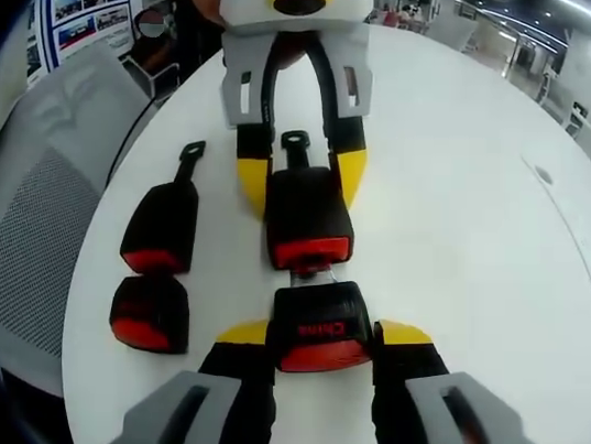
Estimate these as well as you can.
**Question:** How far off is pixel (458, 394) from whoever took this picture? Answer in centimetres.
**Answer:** 4 centimetres

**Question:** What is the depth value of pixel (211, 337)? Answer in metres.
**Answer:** 0.13 metres

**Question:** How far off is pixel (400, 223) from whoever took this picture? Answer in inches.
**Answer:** 7 inches

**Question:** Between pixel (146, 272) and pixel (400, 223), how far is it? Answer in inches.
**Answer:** 8 inches

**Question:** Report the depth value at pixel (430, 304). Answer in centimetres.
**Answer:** 13 centimetres

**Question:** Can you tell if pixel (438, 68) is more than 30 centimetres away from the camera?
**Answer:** Yes

